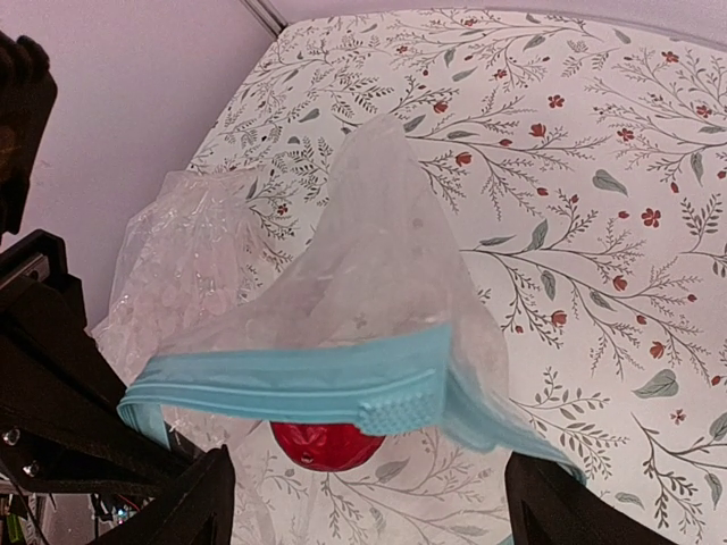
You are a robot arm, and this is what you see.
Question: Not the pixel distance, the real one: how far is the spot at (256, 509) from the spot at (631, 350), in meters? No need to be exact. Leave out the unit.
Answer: 0.34

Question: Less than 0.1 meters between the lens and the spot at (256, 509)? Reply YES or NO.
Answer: NO.

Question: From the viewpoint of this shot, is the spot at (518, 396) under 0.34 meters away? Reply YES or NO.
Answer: YES.

